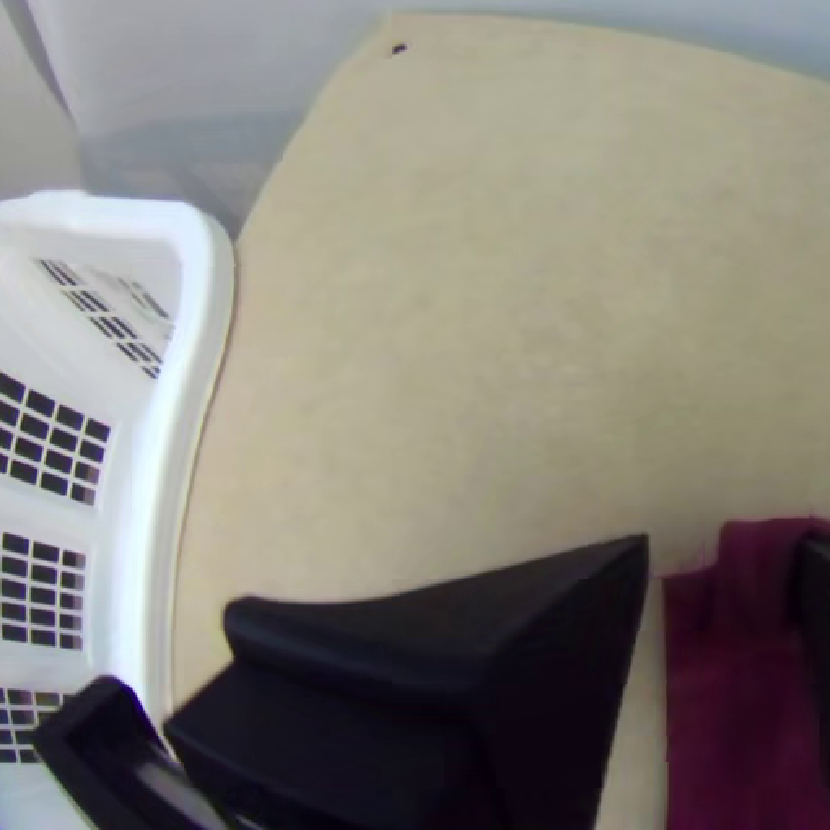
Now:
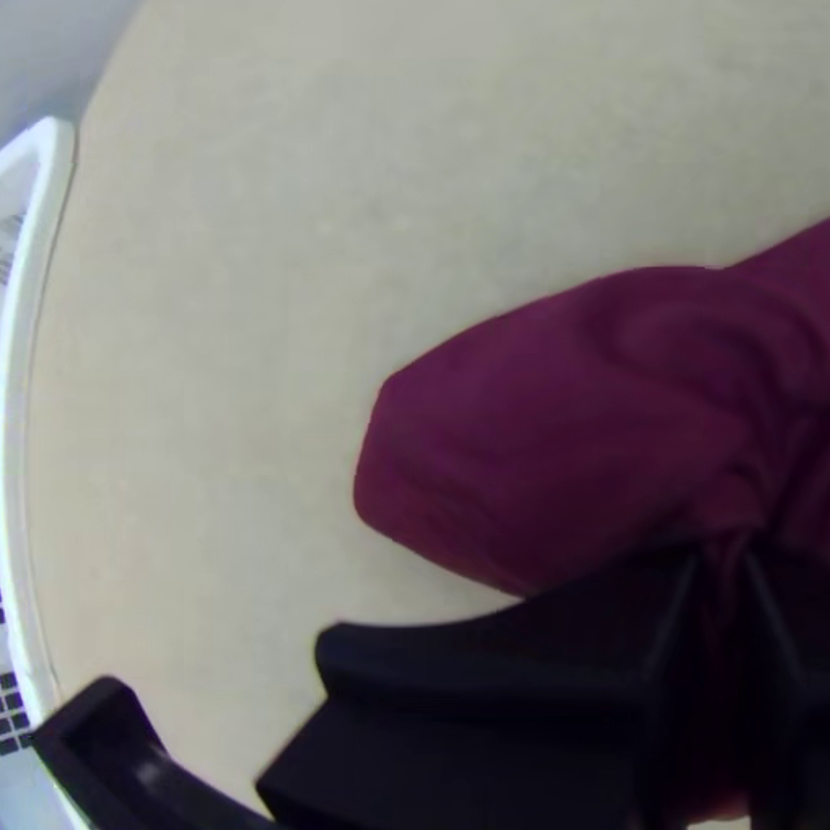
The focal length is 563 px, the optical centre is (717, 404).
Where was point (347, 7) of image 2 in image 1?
[649, 260]
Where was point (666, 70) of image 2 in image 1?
out of view
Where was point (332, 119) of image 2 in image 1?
[659, 426]
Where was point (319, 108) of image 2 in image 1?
[639, 404]
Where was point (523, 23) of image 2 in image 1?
out of view
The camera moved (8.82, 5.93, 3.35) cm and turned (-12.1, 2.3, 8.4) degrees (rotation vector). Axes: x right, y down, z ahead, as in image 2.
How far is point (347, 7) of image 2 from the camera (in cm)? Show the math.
Same point in image 1: (649, 260)
Lens distortion: too large to triangulate
Depth by eye: about 12.1 cm
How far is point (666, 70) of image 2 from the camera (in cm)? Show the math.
Same point in image 1: out of view, so can't triangulate
Depth by eye: about 14.2 cm
